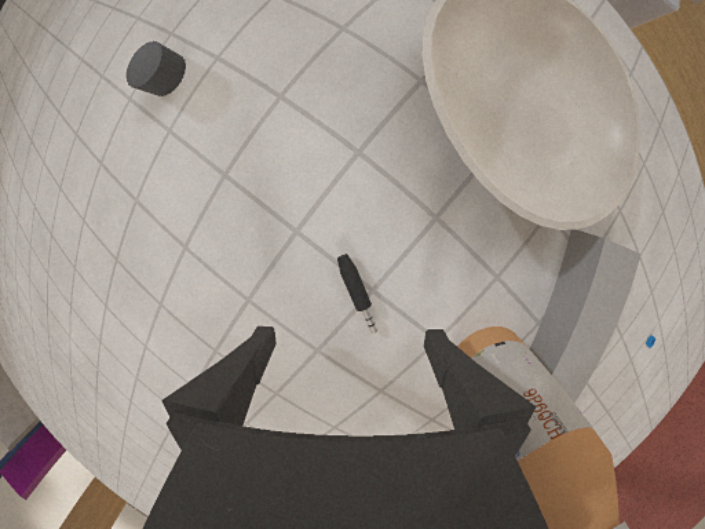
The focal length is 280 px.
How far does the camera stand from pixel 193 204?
4.54 inches

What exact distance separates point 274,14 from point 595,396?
1.069 ft

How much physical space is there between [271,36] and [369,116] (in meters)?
0.06

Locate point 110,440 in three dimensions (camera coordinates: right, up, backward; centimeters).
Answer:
(-29.6, -21.5, -19.6)

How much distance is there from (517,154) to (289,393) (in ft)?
0.55

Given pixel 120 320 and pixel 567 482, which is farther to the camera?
pixel 120 320

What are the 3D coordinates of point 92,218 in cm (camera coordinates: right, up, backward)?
(-16.4, 2.9, -11.9)

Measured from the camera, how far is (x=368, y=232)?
4.58 inches

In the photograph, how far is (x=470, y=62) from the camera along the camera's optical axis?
0.09 meters

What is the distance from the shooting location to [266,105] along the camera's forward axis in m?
0.10

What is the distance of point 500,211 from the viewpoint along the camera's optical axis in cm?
11.1

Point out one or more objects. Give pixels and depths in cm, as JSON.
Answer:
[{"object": "block", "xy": [584, 309], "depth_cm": 9.5}, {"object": "cap", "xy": [156, 69], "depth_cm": 7.8}, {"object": "bowl", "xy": [534, 105], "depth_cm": 9.2}, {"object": "plug", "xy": [355, 289], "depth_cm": 11.6}, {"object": "bottle", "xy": [552, 438], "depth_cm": 5.7}]

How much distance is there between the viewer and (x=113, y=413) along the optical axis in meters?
0.17

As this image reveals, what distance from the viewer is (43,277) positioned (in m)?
0.14

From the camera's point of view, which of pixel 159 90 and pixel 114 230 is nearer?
pixel 159 90

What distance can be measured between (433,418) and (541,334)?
8.1 centimetres

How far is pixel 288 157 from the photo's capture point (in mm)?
108

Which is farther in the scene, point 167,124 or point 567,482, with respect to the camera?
point 167,124
